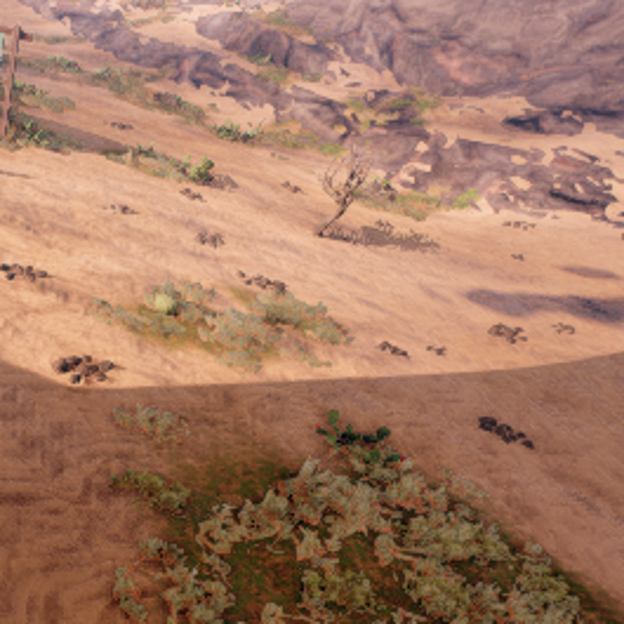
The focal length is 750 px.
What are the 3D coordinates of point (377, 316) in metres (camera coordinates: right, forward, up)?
(1.03, 13.93, -0.18)

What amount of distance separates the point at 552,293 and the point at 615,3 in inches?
768

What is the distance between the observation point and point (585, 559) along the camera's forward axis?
8.73 m

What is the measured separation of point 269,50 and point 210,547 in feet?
101

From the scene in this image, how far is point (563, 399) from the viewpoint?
13.1 meters

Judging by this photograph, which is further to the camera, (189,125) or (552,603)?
(189,125)

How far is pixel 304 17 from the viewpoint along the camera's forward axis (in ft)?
120

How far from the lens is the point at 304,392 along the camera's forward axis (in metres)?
10.0

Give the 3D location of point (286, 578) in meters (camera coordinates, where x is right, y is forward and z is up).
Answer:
(-0.21, 6.33, -2.29)

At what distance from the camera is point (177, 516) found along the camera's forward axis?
21.4ft

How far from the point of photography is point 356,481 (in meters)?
8.31

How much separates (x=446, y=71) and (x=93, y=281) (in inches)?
1047

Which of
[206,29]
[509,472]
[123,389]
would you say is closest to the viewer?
[123,389]

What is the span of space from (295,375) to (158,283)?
294 centimetres

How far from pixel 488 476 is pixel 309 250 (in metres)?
7.97

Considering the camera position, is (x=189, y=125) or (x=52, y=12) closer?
(x=189, y=125)

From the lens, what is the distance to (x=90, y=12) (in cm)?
3977

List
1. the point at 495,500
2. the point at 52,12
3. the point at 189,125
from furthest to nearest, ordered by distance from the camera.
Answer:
the point at 52,12 > the point at 189,125 > the point at 495,500

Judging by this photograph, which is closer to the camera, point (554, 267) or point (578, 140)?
point (554, 267)

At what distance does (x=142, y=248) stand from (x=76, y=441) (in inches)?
264

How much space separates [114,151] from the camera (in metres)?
19.5

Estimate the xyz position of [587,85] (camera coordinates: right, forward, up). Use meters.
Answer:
(8.88, 31.04, 7.22)

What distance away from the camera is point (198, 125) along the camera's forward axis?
1051 inches
